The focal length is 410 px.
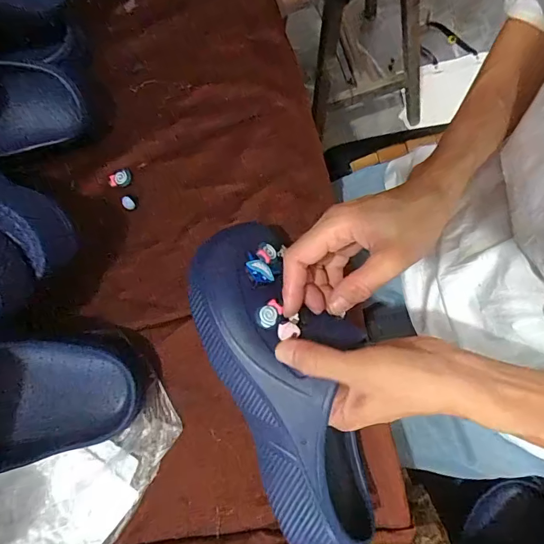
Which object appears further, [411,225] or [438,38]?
[438,38]

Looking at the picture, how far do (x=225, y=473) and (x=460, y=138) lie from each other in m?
0.34

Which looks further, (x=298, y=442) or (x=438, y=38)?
(x=438, y=38)

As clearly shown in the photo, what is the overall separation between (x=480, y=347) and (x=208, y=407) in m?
0.27

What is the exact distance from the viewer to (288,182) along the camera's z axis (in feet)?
1.41

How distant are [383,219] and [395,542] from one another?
10.36 inches

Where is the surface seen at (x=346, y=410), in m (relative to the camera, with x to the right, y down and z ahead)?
(0.050, 0.092, 0.273)

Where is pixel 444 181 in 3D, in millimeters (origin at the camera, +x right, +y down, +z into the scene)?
(118, -62, 282)

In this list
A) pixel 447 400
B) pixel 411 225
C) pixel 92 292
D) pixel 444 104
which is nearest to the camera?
pixel 447 400

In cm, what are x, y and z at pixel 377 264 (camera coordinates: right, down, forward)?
(7.3, -0.5, 28.4)

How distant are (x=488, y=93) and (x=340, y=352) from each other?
233 millimetres

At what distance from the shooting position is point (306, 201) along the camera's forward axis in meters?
0.43

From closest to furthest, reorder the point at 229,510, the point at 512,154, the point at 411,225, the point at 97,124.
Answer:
the point at 411,225
the point at 512,154
the point at 229,510
the point at 97,124

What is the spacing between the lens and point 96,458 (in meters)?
0.39

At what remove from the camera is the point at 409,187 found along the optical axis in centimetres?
29.2

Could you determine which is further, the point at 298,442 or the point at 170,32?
the point at 170,32

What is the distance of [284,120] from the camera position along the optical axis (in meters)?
0.45

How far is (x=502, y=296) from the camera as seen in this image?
0.37m

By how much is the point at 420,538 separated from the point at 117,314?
35.5 cm

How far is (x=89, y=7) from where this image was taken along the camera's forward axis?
0.49 m

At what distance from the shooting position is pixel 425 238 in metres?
0.28

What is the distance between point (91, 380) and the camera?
372mm

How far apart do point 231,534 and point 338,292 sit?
0.24 metres
